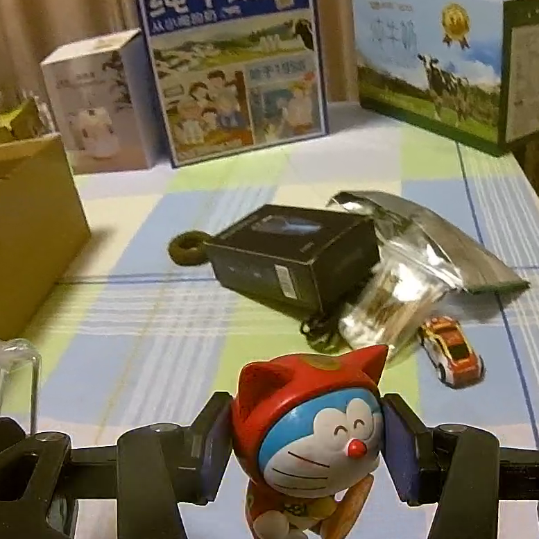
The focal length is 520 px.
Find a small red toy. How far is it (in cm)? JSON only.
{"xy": [305, 415], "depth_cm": 11.5}
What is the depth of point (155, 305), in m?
0.46
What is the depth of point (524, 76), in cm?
57.2
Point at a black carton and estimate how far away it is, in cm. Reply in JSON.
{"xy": [301, 259], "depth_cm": 37.6}
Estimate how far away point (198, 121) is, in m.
0.66
